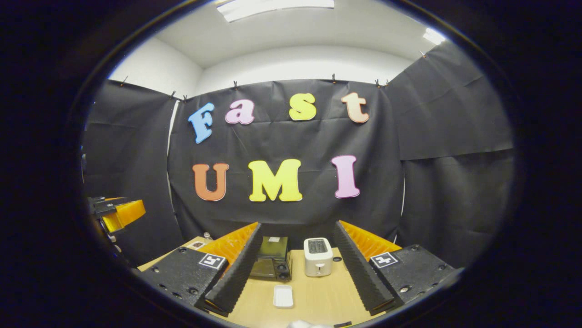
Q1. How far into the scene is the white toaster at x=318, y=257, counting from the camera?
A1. 49.2 centimeters

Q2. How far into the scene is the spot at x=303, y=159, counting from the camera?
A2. 94.2 centimeters

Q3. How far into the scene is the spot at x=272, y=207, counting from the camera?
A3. 91.2 centimeters

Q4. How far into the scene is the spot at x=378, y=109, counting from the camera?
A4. 92.4 centimeters

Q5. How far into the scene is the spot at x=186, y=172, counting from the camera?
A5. 92.2 centimeters

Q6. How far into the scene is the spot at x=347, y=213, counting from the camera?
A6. 87.0 centimeters

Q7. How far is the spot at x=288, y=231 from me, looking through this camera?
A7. 88.2 centimeters

